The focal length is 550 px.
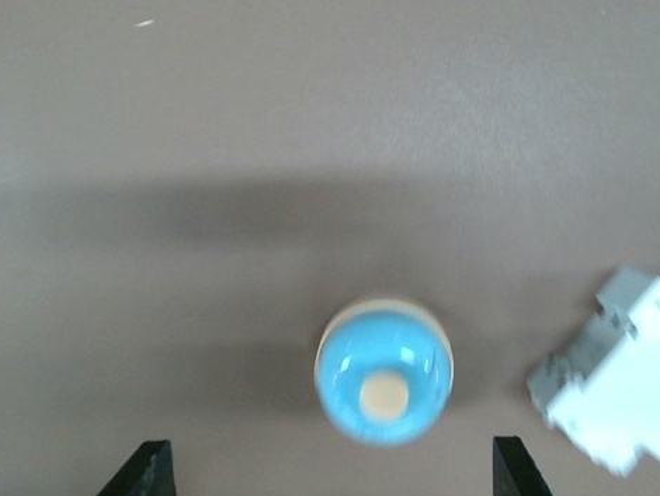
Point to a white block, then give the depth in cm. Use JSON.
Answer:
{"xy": [646, 374], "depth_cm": 21.3}

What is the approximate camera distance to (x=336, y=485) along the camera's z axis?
26.9 centimetres

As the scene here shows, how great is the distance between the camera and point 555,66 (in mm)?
232

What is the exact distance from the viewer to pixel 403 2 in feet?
0.772

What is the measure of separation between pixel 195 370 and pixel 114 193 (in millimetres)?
92

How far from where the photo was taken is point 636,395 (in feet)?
0.704

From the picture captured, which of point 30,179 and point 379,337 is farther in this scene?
point 30,179

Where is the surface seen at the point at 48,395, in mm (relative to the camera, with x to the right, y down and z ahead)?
(-139, 73, 277)

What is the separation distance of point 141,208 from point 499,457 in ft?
0.639

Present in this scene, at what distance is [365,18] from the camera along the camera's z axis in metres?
0.238

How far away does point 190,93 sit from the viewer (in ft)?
0.821

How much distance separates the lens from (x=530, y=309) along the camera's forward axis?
9.77 inches

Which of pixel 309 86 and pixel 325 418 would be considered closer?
pixel 309 86

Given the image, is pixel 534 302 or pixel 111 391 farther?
pixel 111 391

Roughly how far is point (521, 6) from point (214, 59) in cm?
13.8

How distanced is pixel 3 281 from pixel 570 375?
267 millimetres

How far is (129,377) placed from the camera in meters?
0.272

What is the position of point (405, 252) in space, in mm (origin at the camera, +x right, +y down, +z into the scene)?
(35, 2, 250)
